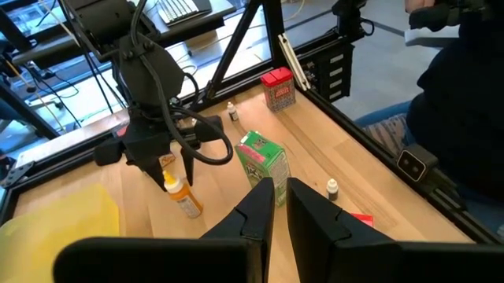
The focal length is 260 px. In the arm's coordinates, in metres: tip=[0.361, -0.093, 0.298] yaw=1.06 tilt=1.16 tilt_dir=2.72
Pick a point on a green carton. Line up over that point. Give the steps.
Green carton: at (261, 154)
Where the gripper would land: below the picture
Error right in the picture ≈ -0.035 m
Error up in the picture ≈ 0.190 m
Picture right, in the arm's axes = (cos(yaw), sin(yaw)) = (cos(1.06), sin(1.06)) = (0.489, 0.872)
Picture up, in the arm's axes = (-sin(yaw), cos(yaw)) = (-0.872, 0.489)
Move = error right × picture right + error up × picture up = -0.035 × (0.489, 0.872) + 0.190 × (-0.872, 0.489) = (-0.183, 0.062) m
Goal = tip + move = (0.361, -0.093) + (-0.183, 0.062) = (0.178, -0.031) m
Distance to move = √((-0.183)² + 0.062²) = 0.193 m
Already lined up (within 0.02 m)? 0.193 ≥ 0.02, so no
